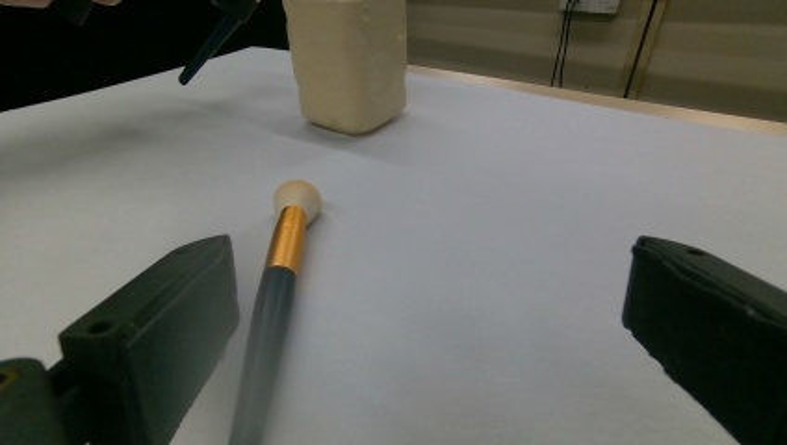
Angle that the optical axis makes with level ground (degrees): 36 degrees
